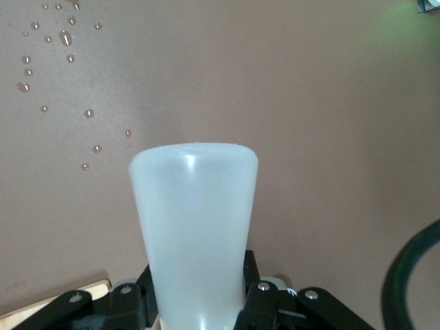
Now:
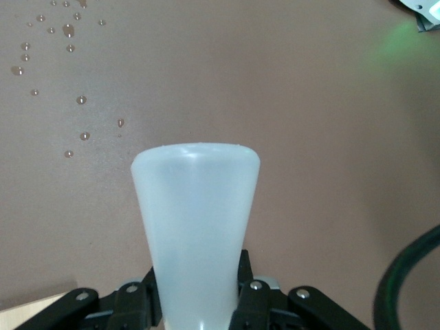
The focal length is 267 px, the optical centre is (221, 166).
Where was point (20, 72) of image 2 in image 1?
[27, 88]
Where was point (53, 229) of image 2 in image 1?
[81, 233]
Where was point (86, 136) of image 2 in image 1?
[98, 149]
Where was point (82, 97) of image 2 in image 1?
[89, 110]
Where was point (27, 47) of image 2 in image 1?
[27, 60]
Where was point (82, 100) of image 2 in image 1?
[89, 114]
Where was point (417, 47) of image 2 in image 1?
[416, 31]
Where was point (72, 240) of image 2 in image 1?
[99, 241]
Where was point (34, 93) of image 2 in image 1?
[44, 110]
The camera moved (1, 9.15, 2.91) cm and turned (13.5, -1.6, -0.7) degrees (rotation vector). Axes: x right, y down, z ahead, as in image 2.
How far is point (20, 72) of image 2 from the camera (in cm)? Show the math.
Same point in image 1: (27, 88)
Lens distortion: small
With the camera's turn undone = (27, 88) rotated by (-13.5, 1.6, 0.7) degrees = (46, 152)
Parallax in y = 152 - 72 = 80 px
Pixels from centre = 152 - 166 = -14 px
Depth = (focal length * move down - pixels from centre * move ahead) / parallax = (267 * 9.15 - (-14) * 2.91) / 80 = (2443.05 - (-40.74)) / 80 = 2483.79 / 80 = 31.0 cm
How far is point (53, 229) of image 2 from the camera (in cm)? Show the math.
Same point in image 1: (81, 233)
Lens distortion: small
With the camera's turn undone = (81, 233) rotated by (-13.5, 1.6, 0.7) degrees = (77, 302)
Parallax in y = 302 - 229 = 73 px
Pixels from centre = 302 - 166 = 136 px
Depth = (focal length * move down - pixels from centre * move ahead) / parallax = (267 * 9.15 - 136 * 2.91) / 73 = (2443.05 - 395.76) / 73 = 2047.29 / 73 = 28.0 cm
